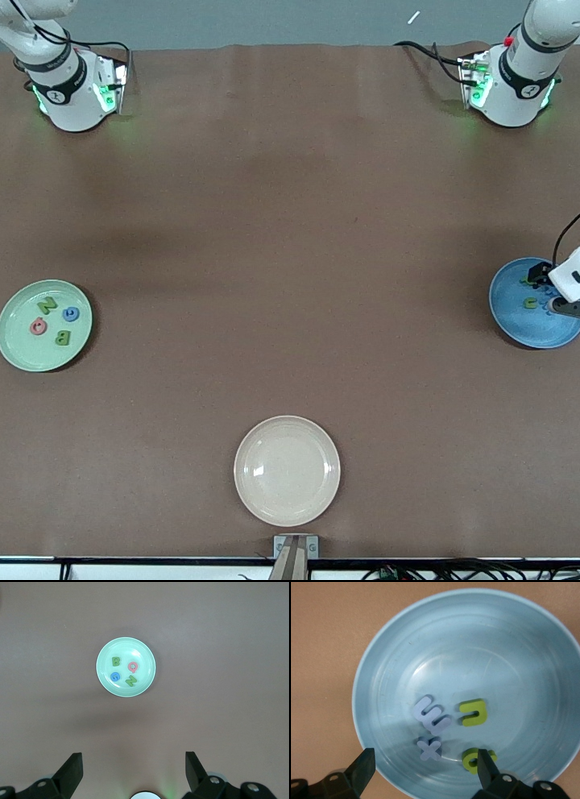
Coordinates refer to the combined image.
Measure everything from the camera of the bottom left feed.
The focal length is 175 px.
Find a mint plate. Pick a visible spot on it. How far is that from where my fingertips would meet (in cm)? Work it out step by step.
Where the fingertips would meet: pixel (133, 754), depth ≈ 16.4 cm
Mint plate: pixel (135, 650), depth ≈ 59.1 cm
Ahead = object depth − fingertip depth = 59.1 − 16.4 = 42.7 cm
Right of the fingertips ≈ -2.2 cm
Down from the fingertips ≈ -19.9 cm
Total distance = √(ahead² + right² + down²) = √(42.7² + (-2.2)² + (-19.9)²) = 47.2 cm
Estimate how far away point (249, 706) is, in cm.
62.5
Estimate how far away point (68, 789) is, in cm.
12.1
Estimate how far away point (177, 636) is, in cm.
58.4
